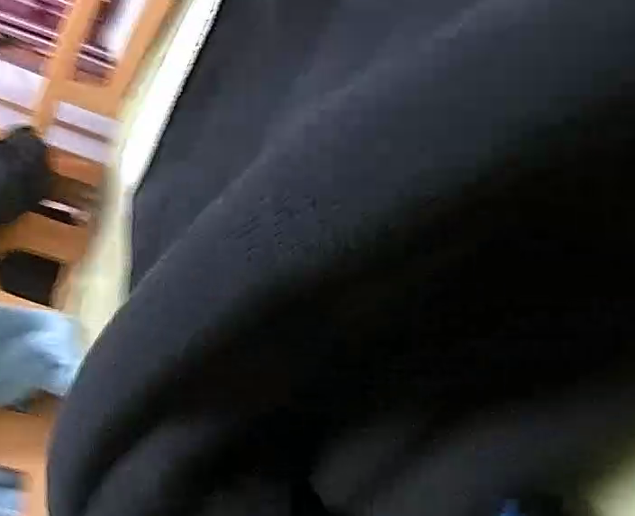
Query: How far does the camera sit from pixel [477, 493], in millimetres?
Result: It's 90 millimetres away.
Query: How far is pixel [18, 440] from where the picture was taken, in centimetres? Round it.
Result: That's 84 centimetres.
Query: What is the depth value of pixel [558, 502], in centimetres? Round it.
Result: That's 8 centimetres.
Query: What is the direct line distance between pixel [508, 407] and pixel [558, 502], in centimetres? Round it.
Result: I'd say 2 centimetres.
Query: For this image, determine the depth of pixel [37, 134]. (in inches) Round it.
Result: 42 inches.
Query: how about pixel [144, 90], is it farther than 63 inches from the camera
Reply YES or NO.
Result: NO
